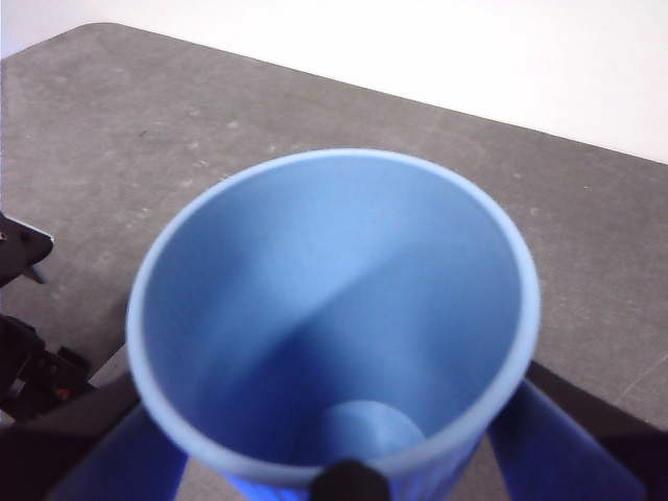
The depth of the cup located at (334, 314) is 145 mm.
Judging by eye, the surface at (343, 177) is 117 mm from the camera.
Of the surface at (532, 128) and the surface at (141, 32), the one in front from the camera's view is the surface at (532, 128).
The surface at (118, 266) lies at roughly 469 mm from the camera.
The distance between the lens and the surface at (356, 420) is 162 mm.
The depth of the surface at (363, 335) is 150 mm.
From the lens, the surface at (326, 130) is about 670 mm away.
The segment joining the cup located at (334, 314) and the surface at (363, 335) has a length of 13 mm.
